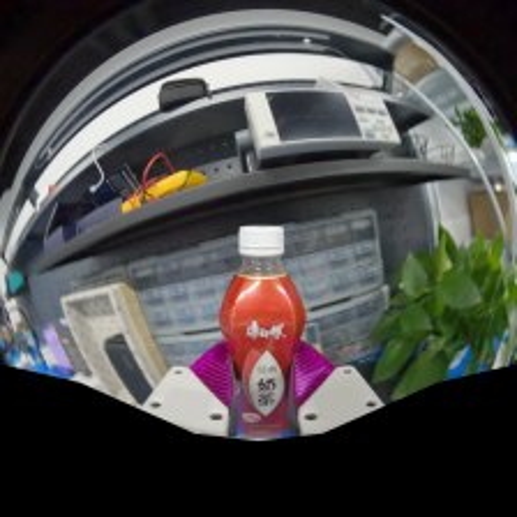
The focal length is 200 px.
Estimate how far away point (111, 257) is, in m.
0.559
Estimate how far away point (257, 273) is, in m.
0.102
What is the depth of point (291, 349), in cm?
10.3
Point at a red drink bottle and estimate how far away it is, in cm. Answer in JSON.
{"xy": [261, 312], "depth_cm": 9.6}
